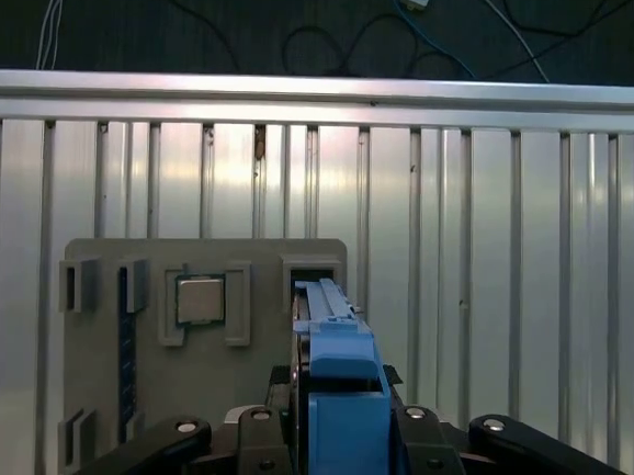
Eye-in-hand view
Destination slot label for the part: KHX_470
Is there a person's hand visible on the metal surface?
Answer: No, no hand is visible.
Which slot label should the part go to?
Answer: KHX_470
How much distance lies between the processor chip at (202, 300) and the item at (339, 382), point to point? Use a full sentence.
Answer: The estimated distance from the item at (339, 382) to the processor chip at (202, 300) is 20.9 cm.
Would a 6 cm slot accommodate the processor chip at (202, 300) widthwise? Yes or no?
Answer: yes
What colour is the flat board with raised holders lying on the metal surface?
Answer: The board is grey.
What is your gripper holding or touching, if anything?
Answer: A light blue plastic-looking part
